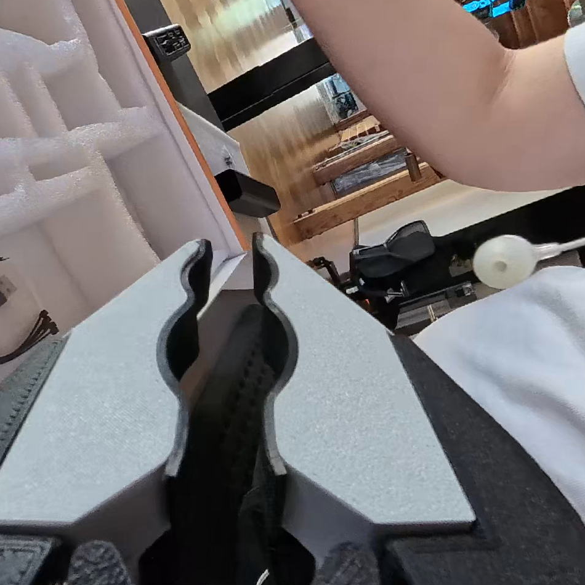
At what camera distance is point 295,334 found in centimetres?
9.7

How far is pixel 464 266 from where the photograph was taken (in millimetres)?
4663

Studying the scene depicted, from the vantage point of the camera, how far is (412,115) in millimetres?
456

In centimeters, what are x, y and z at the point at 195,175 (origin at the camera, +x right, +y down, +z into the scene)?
(-9.4, -10.9, 45.0)

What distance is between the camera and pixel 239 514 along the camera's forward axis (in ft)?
1.352

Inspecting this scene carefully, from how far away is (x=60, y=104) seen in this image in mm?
350

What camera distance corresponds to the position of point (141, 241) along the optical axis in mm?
321

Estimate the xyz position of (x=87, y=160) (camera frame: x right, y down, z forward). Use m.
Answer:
(-0.131, -0.083, 0.298)

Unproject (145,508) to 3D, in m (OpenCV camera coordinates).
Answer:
(-0.021, 0.030, 0.068)

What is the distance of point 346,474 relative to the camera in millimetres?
71

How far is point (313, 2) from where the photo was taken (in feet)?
1.310

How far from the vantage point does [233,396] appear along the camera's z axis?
479 mm
